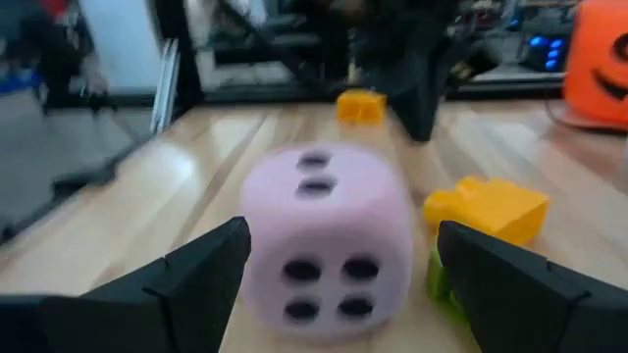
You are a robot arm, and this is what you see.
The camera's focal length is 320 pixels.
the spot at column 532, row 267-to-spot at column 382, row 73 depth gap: 15 centimetres
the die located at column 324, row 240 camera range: 13 centimetres
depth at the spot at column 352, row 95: 46 centimetres
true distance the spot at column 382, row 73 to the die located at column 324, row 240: 14 centimetres
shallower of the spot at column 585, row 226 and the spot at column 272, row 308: the spot at column 272, row 308
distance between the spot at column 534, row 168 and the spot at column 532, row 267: 30 centimetres
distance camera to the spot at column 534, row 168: 31 centimetres
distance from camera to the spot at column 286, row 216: 13 centimetres
